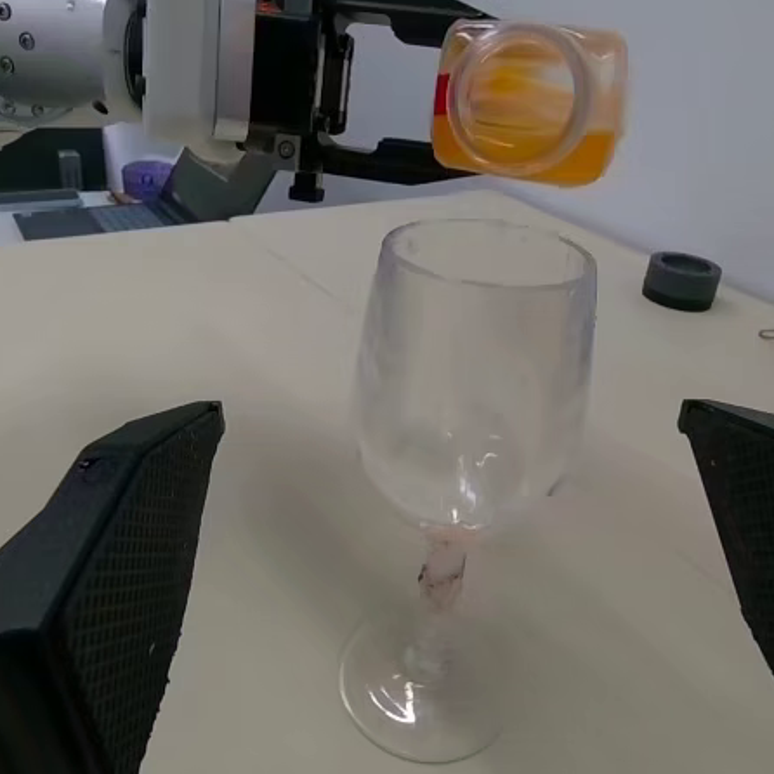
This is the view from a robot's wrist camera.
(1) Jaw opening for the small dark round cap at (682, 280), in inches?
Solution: 2.4 inches
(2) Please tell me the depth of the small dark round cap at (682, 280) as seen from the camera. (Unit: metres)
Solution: 0.623 metres
